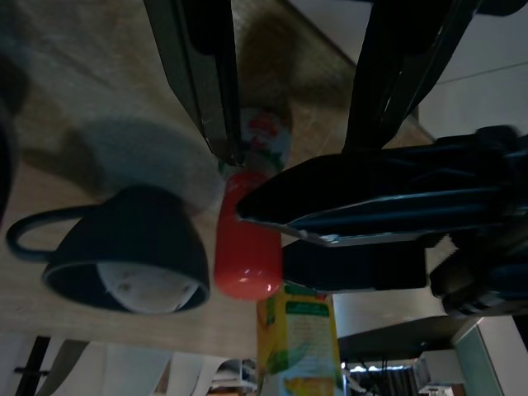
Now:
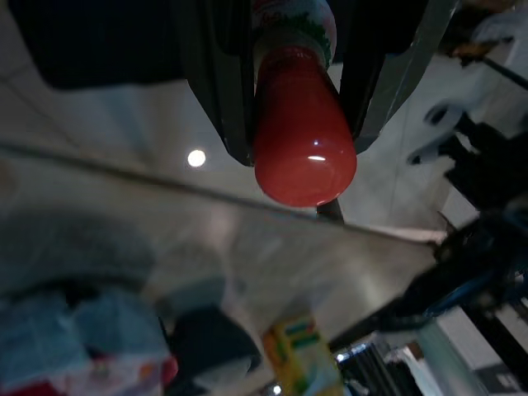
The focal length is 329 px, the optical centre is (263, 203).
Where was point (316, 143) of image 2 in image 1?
moved
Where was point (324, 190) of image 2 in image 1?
on the gripper
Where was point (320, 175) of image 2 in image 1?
moved
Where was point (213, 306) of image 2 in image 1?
[169, 190]
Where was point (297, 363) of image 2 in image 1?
[284, 331]
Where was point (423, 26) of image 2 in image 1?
on the gripper
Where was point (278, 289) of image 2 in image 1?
hidden
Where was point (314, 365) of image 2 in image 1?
[308, 343]
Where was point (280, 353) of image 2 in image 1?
[270, 311]
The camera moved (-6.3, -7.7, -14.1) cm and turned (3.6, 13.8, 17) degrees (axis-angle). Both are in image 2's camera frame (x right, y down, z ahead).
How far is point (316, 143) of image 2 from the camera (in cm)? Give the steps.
Match in image 1: it moved, so can't triangulate
Estimated depth ~ 7.2 cm
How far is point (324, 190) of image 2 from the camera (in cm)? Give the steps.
Match in image 1: it moves with the camera, so can't triangulate
Estimated depth ~ 8.0 cm
